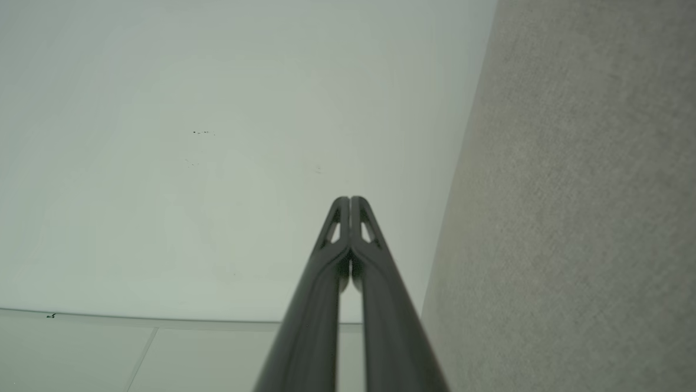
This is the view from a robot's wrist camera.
**From the camera, how far is the spot at (432, 99)?**
55.2 centimetres

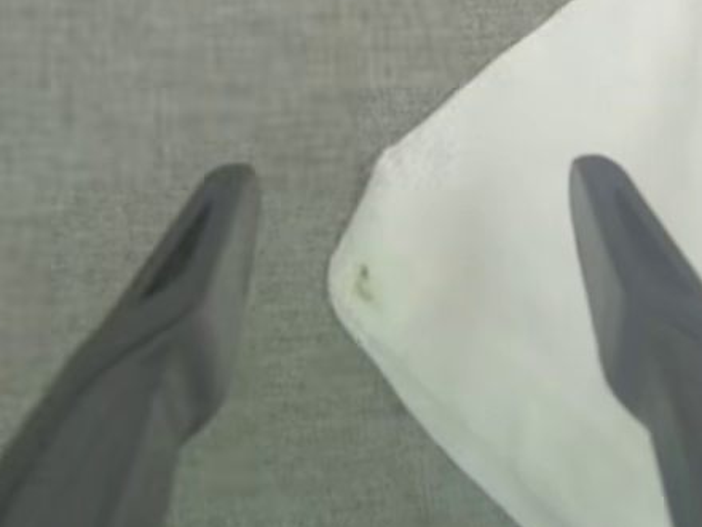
**From the camera, how far is the spot at (367, 103)?**
15.7 centimetres

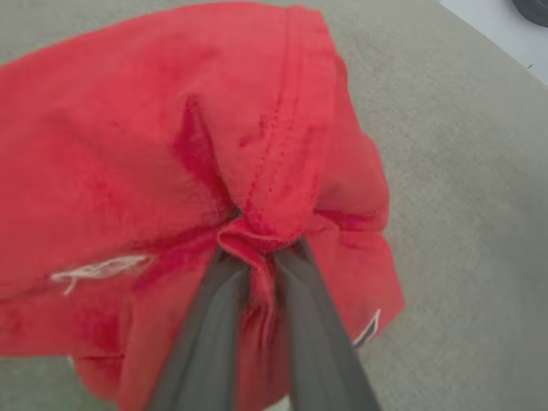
**From the camera, how far is the spot at (463, 129)?**
26.7 centimetres

